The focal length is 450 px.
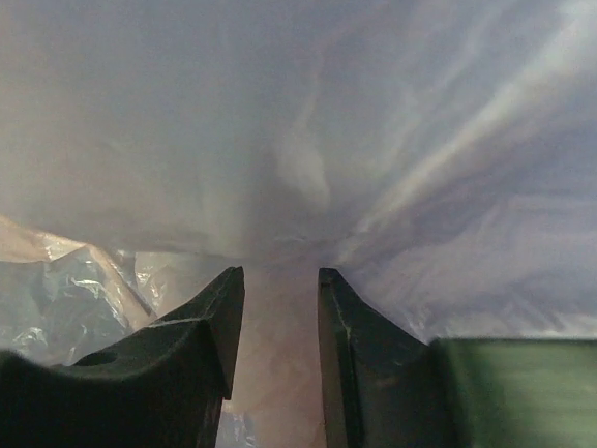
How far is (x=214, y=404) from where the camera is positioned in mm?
95

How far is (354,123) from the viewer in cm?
16.1

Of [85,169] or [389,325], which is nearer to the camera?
[389,325]

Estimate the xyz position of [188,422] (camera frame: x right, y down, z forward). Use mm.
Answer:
(-18, 32, 73)

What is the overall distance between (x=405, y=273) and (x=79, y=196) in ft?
0.441

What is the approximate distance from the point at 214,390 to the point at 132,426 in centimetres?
4.4

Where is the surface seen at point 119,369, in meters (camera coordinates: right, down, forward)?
(-0.026, 0.021, 0.065)

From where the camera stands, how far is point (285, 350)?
0.179m

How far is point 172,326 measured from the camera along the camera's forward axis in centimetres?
9.3

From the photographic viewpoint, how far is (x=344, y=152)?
163 millimetres

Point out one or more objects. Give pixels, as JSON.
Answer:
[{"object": "film", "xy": [295, 95]}]

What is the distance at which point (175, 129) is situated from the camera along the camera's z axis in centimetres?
16.9

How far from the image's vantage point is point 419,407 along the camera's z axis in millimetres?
39

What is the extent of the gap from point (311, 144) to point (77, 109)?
9.2 centimetres

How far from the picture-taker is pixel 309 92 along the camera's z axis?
159 millimetres

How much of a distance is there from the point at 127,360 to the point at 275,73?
116 millimetres

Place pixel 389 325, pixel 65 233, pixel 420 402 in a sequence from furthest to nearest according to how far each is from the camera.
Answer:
pixel 65 233 > pixel 389 325 > pixel 420 402

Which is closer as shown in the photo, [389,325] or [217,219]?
[389,325]
